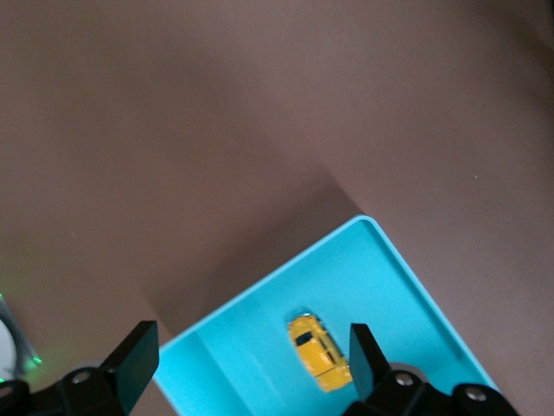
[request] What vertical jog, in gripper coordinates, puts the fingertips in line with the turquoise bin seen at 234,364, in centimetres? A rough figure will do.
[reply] down by 20 cm
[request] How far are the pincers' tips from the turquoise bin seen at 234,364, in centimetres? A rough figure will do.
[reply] 37 cm
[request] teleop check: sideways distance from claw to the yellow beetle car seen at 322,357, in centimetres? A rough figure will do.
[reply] right by 7 cm
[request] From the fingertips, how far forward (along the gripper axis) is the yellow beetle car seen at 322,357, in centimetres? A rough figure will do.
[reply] 24 cm
